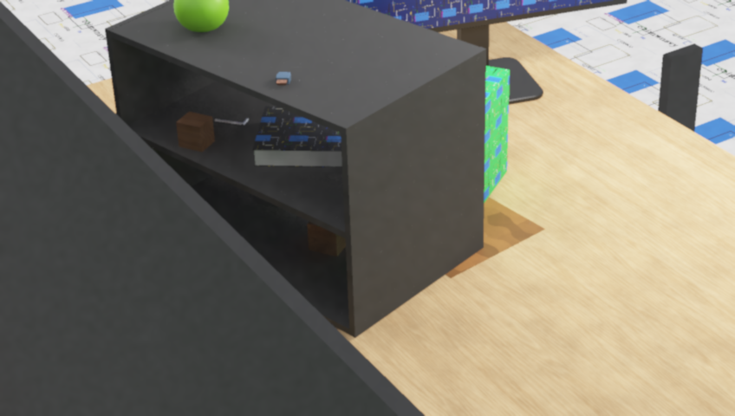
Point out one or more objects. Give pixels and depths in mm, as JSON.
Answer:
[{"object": "plug", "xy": [282, 78], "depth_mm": 2048}]

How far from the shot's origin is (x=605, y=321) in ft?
7.02

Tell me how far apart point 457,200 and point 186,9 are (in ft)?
1.61

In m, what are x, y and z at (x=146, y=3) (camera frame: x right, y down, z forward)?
(-0.782, -0.724, 5.204)

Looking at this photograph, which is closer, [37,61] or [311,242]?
[37,61]

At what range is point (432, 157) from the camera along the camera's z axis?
2.12 m

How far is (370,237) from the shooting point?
206.8 cm

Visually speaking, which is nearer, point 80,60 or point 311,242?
point 311,242

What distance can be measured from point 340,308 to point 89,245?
1.268ft

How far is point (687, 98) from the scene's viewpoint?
3600 millimetres

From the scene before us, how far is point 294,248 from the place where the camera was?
2307 millimetres

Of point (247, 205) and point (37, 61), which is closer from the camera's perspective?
point (37, 61)

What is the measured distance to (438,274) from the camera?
2.24 metres

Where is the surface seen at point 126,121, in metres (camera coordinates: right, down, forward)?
(-0.377, -0.135, 2.309)

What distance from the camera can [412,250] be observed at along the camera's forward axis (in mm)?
2160

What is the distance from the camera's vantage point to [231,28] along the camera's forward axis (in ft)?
7.26

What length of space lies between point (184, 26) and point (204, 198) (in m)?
0.36

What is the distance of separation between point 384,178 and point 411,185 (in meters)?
0.07
